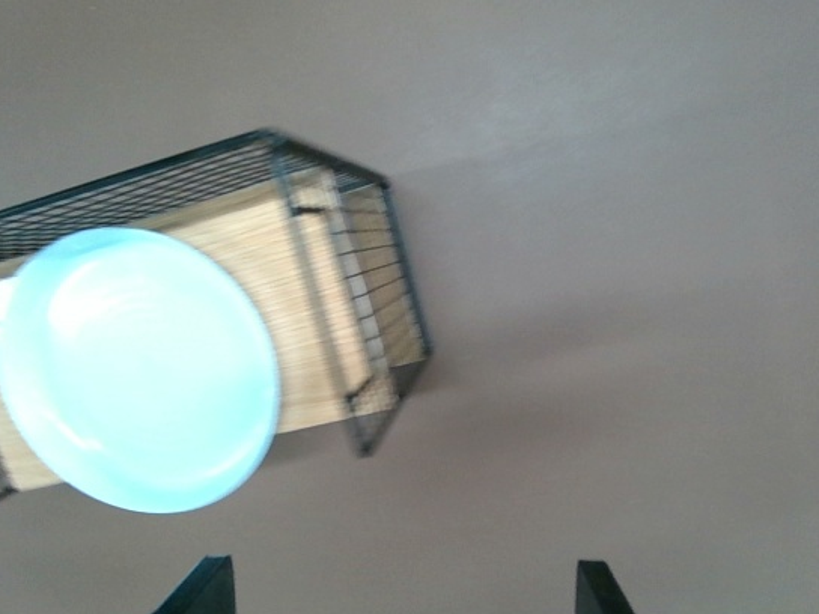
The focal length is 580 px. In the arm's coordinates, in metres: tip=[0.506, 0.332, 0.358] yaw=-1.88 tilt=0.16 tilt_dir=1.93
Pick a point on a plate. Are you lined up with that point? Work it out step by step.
Plate: pixel (136, 364)
Going straight down, the gripper lands at: (483, 344)
Offset right in the picture ≈ -0.216 m
Offset up in the picture ≈ 0.015 m (as if seen from straight overhead; perspective puts the point's pixel below the landing spot)
Picture right, in the arm's axes = (cos(yaw), sin(yaw)) = (cos(-1.88), sin(-1.88)) = (-0.304, -0.953)
Picture up, in the arm's axes = (-sin(yaw), cos(yaw)) = (0.953, -0.304)
Move = offset right * picture right + offset up * picture up = -0.216 * (-0.304, -0.953) + 0.015 * (0.953, -0.304) = (0.080, 0.201) m
Goal = tip + move = (0.506, 0.332) + (0.080, 0.201) = (0.586, 0.533) m
Length of the move = sqrt(0.080^2 + 0.201^2) = 0.216 m
Lined up (within 0.02 m)? 0.216 >= 0.02, so no
